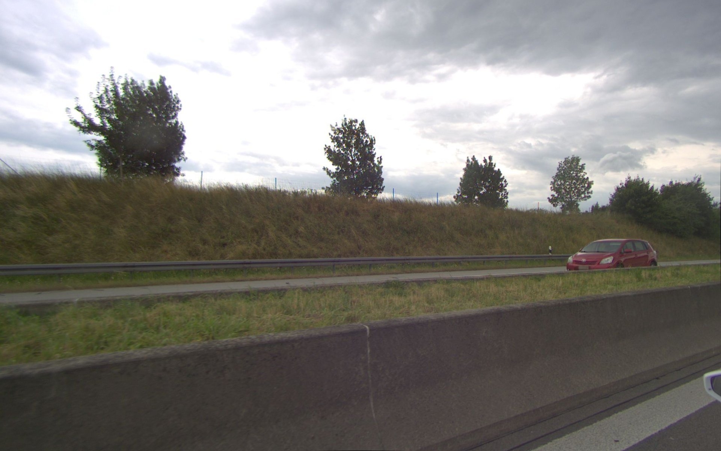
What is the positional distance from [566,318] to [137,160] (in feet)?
85.4

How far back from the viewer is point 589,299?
3895 millimetres

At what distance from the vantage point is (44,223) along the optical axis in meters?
16.6

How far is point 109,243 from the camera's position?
1667cm

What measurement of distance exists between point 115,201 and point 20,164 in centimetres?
523

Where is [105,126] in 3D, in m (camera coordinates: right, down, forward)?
(-12.88, -4.90, 18.49)

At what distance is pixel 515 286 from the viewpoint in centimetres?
452

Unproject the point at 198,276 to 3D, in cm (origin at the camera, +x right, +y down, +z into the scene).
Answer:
(-612, 174, 1376)

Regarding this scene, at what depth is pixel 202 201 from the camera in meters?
21.6

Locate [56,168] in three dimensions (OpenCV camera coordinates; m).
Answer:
(-16.37, -3.07, 19.70)

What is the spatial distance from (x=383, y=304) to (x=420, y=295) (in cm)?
67

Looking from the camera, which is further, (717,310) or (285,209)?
(285,209)

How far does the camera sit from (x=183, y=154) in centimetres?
2615

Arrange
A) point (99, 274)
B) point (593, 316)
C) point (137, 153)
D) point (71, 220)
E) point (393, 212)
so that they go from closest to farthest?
1. point (593, 316)
2. point (99, 274)
3. point (71, 220)
4. point (137, 153)
5. point (393, 212)

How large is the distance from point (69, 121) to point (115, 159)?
17.6 ft

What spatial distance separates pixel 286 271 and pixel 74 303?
8.05m

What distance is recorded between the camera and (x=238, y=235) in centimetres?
2030

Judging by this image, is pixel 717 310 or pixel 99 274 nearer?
pixel 717 310

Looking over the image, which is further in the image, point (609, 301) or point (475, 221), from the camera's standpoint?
point (475, 221)

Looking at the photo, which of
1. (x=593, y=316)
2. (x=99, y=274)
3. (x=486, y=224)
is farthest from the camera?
(x=486, y=224)

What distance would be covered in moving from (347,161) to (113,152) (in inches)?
707

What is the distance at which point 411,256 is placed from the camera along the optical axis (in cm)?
1911

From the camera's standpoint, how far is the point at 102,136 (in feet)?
65.4
